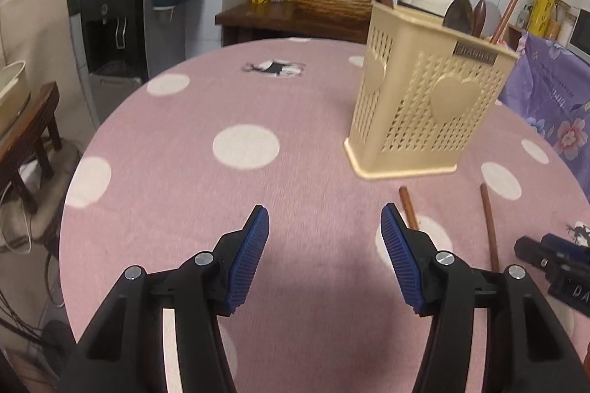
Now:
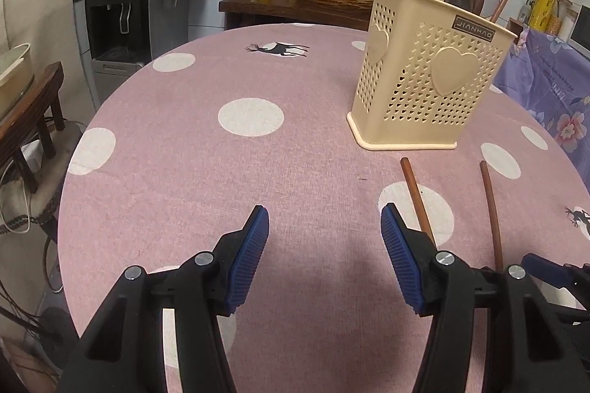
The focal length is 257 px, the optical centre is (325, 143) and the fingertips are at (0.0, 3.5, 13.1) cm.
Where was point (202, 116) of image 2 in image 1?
[196, 145]
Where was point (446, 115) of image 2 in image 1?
[445, 141]
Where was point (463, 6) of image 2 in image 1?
[464, 27]
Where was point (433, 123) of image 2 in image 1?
[432, 150]
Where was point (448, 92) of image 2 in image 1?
[448, 119]
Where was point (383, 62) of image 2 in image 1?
[380, 91]
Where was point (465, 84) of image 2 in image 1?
[465, 110]
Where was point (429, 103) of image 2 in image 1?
[428, 131]
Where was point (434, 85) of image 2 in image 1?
[434, 113]
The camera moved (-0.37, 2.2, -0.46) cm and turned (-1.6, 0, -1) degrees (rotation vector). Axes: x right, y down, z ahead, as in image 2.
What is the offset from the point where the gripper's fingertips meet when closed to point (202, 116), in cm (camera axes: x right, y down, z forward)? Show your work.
Match in image 1: (196, 145)
Lens distortion: too large to triangulate
Estimated depth ≈ 24.5 cm
Right of the camera ≈ -12.8 cm
Down from the camera ≈ -2.8 cm
From the fingertips = (right, down, depth) - fingertips = (-12.8, -2.8, 24.5) - (0.0, 3.5, 13.1) = (-12.8, -6.3, 11.4) cm
Would the fingertips close on that exact spot? no
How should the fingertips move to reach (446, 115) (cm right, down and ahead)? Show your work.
Match in image 1: (445, 141)
Lens distortion: too large to triangulate
Estimated depth ≈ 24.3 cm
Right of the camera ≈ 12.5 cm
Down from the camera ≈ -2.8 cm
From the fingertips = (right, down, depth) - fingertips = (12.5, -2.8, 24.3) - (0.0, 3.5, 13.1) = (12.5, -6.3, 11.2) cm
Would the fingertips close on that exact spot? no
